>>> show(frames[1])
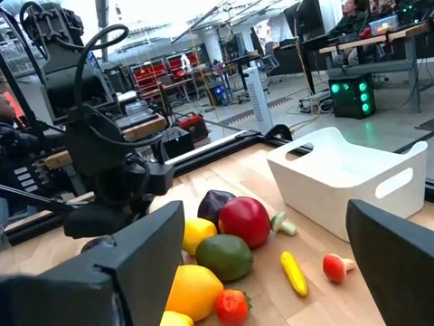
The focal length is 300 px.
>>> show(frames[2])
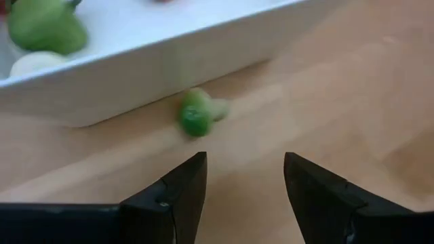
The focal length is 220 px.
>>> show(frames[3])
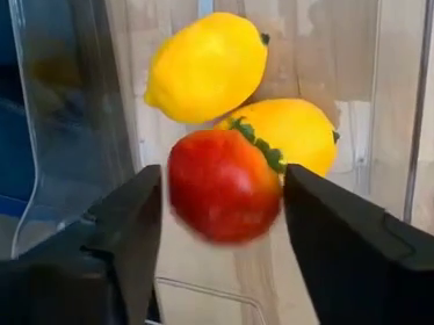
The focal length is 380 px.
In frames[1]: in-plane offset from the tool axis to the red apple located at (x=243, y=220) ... left by 4 mm / down by 143 mm
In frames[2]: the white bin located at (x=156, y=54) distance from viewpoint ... 79 mm
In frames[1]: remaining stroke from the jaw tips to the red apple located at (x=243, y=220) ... 230 mm
